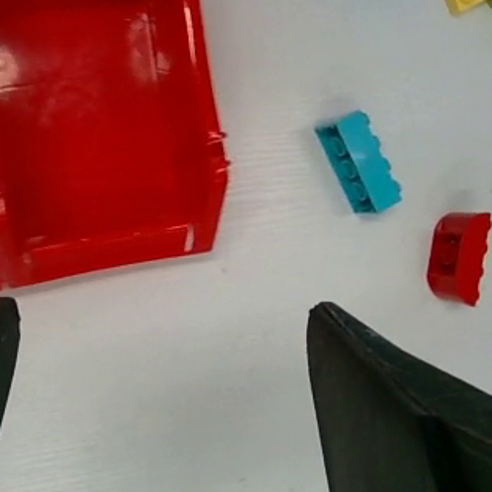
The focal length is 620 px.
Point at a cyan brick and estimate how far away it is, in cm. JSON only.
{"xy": [359, 162], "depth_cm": 37.5}
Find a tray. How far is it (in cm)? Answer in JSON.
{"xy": [79, 76], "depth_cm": 36.4}
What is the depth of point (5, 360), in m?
0.140
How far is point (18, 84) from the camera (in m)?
0.356
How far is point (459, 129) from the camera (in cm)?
42.6
